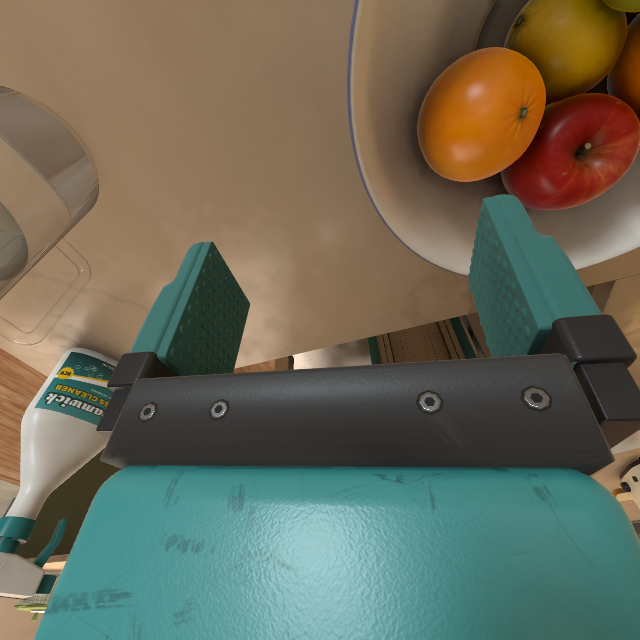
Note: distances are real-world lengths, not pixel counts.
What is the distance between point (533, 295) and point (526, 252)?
0.01 metres

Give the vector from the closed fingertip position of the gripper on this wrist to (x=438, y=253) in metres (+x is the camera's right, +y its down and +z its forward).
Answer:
(0.086, -0.030, 0.134)

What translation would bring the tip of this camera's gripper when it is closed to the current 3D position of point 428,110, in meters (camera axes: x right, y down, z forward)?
(0.060, -0.112, 0.082)

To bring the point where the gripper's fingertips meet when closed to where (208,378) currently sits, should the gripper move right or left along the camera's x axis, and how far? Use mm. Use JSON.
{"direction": "left", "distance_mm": 35}

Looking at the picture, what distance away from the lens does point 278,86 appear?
255 mm

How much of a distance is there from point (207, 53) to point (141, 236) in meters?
0.18

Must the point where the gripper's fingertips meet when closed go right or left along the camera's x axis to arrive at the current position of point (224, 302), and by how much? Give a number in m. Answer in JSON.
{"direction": "left", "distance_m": 0.047}

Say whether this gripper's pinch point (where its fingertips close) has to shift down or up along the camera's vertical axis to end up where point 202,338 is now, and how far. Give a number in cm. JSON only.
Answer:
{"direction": "down", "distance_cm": 3.0}

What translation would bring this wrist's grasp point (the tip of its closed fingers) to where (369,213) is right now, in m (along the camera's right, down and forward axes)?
(0.041, -0.084, 0.202)

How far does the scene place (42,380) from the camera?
6.791 ft

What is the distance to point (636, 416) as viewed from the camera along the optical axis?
0.06 m

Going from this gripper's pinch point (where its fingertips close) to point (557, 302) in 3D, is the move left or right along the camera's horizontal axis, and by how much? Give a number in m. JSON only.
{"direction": "right", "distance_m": 0.044}

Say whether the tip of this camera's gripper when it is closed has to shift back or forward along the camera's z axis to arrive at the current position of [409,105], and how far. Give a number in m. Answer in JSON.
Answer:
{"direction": "forward", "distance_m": 0.103}

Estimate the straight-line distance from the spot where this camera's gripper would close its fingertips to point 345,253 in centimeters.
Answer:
24.2

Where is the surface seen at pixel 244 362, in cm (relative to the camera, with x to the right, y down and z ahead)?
(-11.6, 6.5, 50.1)

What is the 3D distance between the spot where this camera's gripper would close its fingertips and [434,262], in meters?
0.15

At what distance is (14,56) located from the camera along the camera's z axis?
0.24m

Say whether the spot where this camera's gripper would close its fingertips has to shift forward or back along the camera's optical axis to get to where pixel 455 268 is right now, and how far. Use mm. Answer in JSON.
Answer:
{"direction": "forward", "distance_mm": 136}

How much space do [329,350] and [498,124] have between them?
2.392ft

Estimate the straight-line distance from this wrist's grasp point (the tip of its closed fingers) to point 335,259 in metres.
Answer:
0.24
